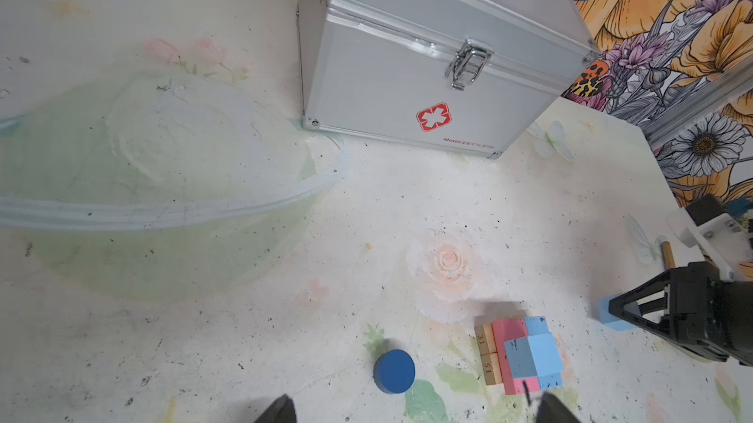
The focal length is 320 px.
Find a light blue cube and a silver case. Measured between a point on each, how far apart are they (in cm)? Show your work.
Light blue cube: pixel (534, 358), depth ~ 25.2 cm
Silver case: pixel (374, 58), depth ~ 25.9 cm
Difference in the image plane ~ 26.0 cm
Depth difference = 25.9 - 25.2 = 0.7 cm
Distance = sqrt(difference in the image plane**2 + depth difference**2) = sqrt(26.0**2 + 0.7**2) = 26.0 cm
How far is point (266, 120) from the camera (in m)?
0.30
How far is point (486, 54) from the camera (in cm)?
27.0
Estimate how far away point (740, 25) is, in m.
0.53
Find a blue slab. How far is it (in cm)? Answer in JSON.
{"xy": [540, 321], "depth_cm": 31.2}
